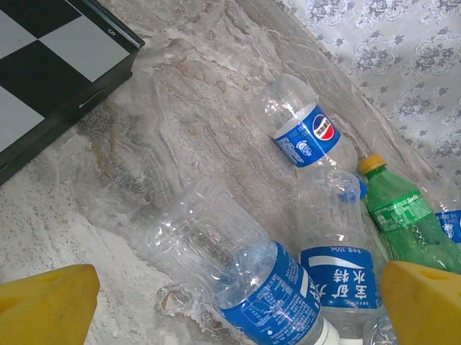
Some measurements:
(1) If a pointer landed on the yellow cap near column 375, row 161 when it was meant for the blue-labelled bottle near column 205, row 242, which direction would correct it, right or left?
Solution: Left
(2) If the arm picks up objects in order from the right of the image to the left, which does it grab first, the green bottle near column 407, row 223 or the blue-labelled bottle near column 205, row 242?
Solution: The green bottle
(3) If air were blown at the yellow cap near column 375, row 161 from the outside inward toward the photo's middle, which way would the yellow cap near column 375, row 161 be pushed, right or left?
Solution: Left
